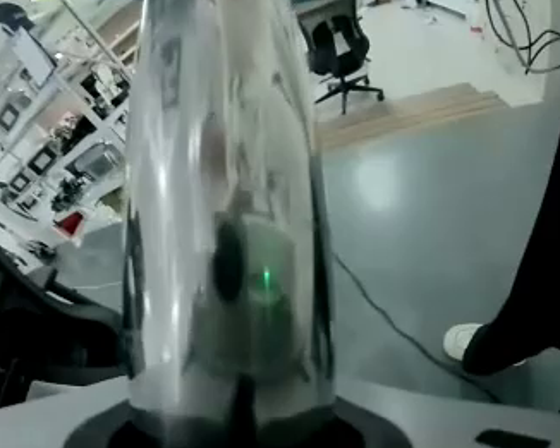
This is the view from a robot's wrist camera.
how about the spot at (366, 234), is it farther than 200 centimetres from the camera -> No.
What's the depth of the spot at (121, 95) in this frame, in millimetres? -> 1590 millimetres.
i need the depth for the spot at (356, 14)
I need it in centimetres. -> 158 centimetres.
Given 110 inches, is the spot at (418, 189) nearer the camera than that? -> Yes.
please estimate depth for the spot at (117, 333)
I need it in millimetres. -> 545 millimetres.
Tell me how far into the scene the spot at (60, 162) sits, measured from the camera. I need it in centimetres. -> 150 centimetres.
